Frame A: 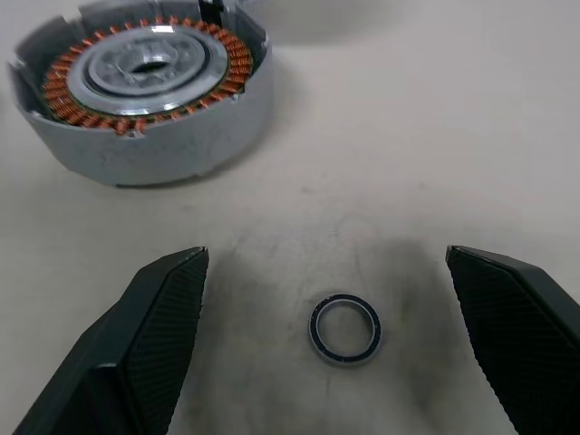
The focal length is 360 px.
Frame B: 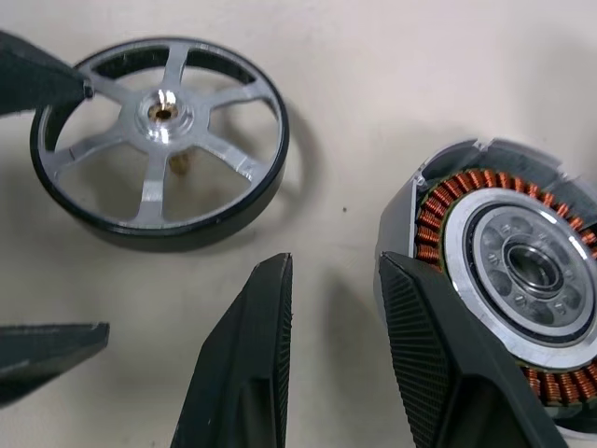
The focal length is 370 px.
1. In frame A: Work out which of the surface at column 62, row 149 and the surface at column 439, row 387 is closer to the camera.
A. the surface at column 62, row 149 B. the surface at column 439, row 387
B
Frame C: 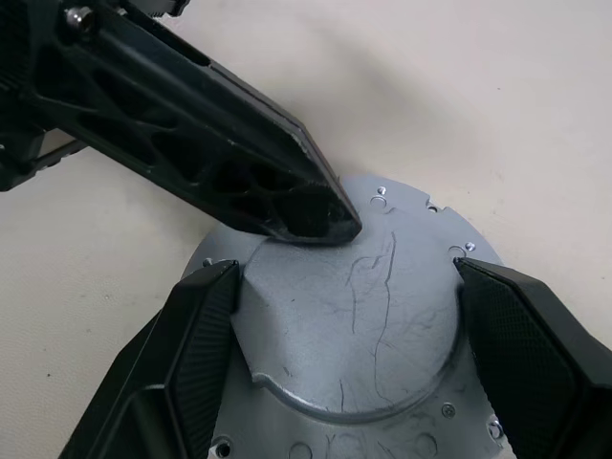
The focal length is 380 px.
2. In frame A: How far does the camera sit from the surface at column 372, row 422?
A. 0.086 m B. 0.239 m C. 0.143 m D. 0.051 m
A
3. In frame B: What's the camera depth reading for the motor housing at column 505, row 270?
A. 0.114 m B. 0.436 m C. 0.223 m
A
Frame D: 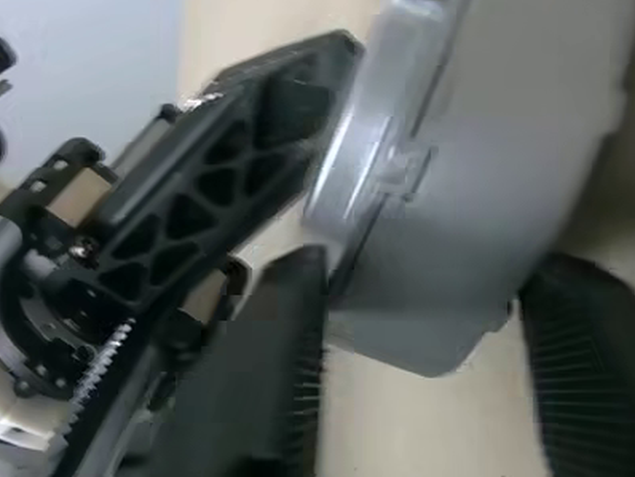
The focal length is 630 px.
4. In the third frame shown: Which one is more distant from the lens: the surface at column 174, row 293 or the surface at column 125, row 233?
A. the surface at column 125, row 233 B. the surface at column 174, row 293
A
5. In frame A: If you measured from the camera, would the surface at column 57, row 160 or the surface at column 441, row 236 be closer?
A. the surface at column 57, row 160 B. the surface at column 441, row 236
B
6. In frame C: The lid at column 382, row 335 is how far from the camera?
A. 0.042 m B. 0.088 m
B
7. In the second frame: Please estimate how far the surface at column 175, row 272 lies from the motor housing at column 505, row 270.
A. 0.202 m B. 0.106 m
B
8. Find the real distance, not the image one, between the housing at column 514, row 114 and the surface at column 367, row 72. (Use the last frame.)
0.019 m
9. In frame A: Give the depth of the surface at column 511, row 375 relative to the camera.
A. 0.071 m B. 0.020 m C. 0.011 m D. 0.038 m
A
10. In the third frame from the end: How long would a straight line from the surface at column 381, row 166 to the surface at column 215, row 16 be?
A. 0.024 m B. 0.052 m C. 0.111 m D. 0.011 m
C
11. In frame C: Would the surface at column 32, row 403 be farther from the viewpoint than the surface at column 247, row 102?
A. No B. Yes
B
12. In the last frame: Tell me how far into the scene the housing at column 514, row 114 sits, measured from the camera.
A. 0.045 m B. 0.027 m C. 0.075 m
C
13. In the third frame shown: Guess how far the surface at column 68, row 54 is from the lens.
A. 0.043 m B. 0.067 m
B
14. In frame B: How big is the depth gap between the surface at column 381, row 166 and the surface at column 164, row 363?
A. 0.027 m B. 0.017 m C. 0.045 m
C
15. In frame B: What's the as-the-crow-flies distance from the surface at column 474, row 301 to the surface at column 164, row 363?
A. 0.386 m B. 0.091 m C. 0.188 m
B
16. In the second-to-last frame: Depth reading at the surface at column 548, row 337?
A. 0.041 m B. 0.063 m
B
